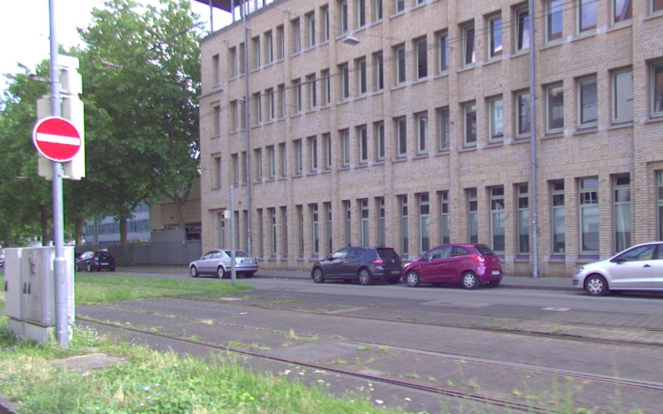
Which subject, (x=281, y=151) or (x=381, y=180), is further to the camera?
(x=281, y=151)

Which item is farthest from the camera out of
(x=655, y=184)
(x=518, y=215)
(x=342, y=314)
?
(x=518, y=215)

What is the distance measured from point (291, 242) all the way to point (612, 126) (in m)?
17.8

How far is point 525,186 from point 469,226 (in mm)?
2970

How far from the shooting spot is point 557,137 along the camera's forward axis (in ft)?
63.0

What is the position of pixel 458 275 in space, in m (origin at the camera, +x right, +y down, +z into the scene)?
(4.12, 2.15, 17.04)

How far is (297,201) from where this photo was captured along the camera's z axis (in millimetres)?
30369

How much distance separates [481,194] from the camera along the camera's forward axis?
848 inches

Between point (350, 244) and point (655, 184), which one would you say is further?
point (350, 244)

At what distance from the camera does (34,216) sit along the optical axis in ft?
230

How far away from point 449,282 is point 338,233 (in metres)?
11.1

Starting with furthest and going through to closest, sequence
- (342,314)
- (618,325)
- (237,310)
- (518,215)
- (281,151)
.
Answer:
(281,151)
(518,215)
(237,310)
(342,314)
(618,325)

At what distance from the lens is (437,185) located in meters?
23.2

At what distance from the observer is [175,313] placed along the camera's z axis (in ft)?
42.5

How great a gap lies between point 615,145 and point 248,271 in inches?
689

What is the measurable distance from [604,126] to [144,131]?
97.0 feet

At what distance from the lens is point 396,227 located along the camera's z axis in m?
25.0

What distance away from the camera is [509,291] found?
16561 mm

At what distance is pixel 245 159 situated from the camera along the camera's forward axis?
114 feet

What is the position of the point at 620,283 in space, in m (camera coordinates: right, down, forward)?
(7.39, 1.89, 13.04)

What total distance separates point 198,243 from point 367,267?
21.1 metres

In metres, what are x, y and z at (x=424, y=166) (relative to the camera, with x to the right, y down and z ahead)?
(4.13, -1.75, 23.83)

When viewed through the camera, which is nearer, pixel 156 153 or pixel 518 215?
pixel 518 215
